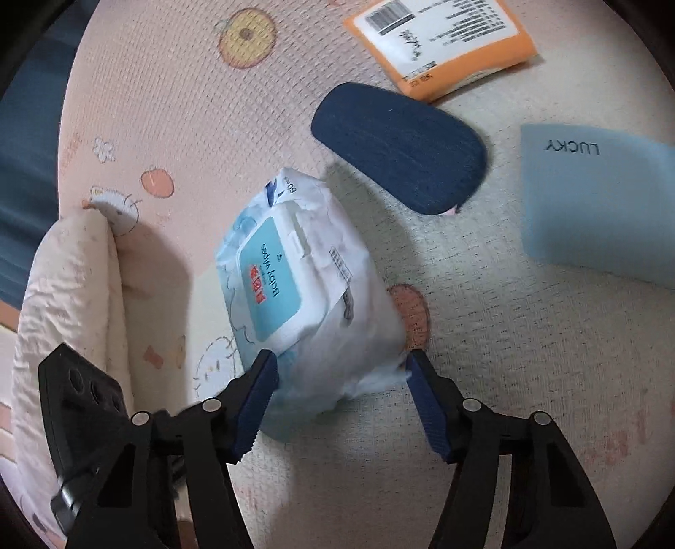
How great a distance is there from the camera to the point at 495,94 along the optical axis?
0.123 meters

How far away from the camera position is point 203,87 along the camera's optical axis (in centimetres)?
17.1

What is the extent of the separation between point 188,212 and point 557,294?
14.26 inches

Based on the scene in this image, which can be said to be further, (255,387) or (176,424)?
(255,387)

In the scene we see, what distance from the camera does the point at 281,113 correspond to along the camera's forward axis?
18.3cm

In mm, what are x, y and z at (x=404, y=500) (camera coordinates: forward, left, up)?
(100, -36, -116)

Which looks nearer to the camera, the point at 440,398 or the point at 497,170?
the point at 440,398

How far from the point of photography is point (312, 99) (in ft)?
0.573

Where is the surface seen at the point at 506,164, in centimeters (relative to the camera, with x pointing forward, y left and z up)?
(11.4, -9.6, 6.8)

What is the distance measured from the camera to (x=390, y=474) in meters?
0.112

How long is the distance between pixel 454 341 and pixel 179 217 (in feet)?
1.113

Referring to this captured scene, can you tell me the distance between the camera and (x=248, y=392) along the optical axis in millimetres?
84

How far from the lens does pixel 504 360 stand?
3.82 inches

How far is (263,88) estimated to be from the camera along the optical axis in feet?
0.557

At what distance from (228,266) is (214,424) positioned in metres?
0.111

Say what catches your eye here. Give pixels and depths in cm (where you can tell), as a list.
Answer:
- dark blue case [401, 148]
- pale blue sleeve [598, 202]
- play mat [506, 338]: 9.9 cm
- quilted cream cushion [68, 295]

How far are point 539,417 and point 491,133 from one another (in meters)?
0.157

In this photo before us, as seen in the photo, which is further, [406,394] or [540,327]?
[406,394]
